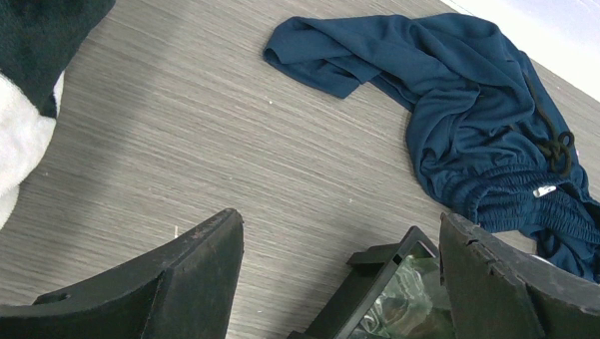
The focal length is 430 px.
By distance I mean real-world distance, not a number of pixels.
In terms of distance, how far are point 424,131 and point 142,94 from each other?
26.7 cm

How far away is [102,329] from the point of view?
70 millimetres

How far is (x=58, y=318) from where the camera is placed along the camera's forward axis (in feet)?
0.197

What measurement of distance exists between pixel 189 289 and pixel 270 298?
28.0cm

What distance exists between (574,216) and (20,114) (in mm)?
519

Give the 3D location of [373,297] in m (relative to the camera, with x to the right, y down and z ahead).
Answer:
(0.056, 0.096, 0.320)

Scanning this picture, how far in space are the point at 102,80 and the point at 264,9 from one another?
0.165m

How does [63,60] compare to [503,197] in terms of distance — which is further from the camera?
[503,197]

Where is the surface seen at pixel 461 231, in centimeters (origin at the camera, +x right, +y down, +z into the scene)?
(4.5, 1.7, 11.6)

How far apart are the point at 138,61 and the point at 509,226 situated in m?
0.403

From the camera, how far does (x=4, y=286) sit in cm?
31.1

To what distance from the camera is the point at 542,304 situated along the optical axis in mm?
66

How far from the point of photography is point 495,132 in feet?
1.510

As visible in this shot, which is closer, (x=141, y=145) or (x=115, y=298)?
(x=115, y=298)

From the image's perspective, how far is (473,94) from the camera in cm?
44.8

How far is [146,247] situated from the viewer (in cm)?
34.7

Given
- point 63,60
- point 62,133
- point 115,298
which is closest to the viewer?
point 115,298

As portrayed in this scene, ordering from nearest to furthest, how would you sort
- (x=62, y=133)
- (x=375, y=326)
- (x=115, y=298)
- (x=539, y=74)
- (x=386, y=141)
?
(x=115, y=298), (x=62, y=133), (x=375, y=326), (x=386, y=141), (x=539, y=74)

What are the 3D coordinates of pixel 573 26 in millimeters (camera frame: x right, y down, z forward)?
(361, -190, 529)

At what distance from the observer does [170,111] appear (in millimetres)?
377

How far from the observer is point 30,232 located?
32.3 centimetres

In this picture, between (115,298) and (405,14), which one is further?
(405,14)

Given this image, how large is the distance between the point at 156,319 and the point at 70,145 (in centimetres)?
29.9
